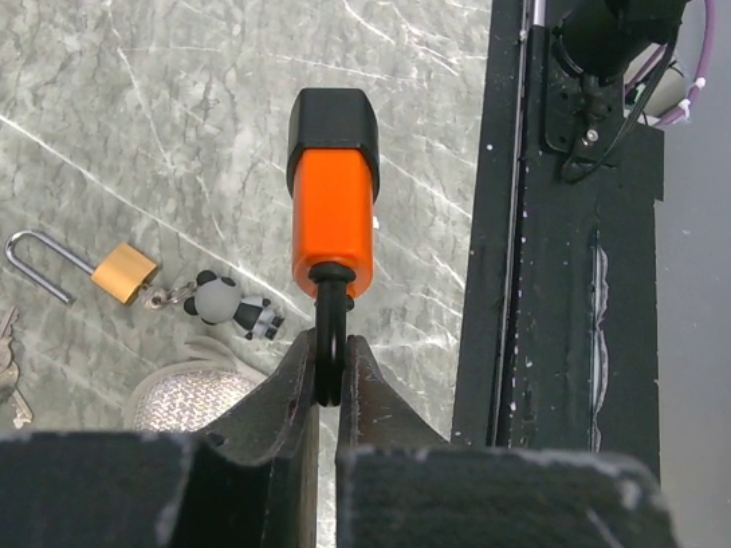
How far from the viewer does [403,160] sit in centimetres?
38.5

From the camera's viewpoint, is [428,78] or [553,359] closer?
[553,359]

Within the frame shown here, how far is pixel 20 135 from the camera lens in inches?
12.77

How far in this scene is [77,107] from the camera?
0.337 meters

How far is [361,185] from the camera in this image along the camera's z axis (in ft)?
0.389

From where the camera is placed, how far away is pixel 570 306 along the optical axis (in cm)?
38.5

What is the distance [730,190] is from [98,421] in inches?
20.21

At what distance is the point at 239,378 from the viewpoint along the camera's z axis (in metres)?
0.307

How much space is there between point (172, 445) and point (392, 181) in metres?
0.353

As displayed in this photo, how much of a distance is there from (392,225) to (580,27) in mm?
216

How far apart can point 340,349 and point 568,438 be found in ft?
0.976

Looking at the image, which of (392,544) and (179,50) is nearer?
(392,544)

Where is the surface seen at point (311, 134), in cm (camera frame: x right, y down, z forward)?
(-1.2, -3.2, 11.9)

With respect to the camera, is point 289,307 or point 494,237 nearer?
point 289,307

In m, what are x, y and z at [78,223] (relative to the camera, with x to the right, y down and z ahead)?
(-0.177, -0.031, 0.320)

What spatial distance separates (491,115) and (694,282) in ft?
0.681

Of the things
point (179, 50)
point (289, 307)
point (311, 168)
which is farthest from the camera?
point (179, 50)

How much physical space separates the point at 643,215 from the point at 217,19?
35.7 cm

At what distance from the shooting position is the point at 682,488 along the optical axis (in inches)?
14.53

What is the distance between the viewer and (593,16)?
0.390m

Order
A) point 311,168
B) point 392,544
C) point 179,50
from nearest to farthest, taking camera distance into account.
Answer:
1. point 392,544
2. point 311,168
3. point 179,50

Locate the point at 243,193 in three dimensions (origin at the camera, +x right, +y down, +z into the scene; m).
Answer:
(-0.081, -0.053, 0.349)

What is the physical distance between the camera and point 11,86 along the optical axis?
0.331 m
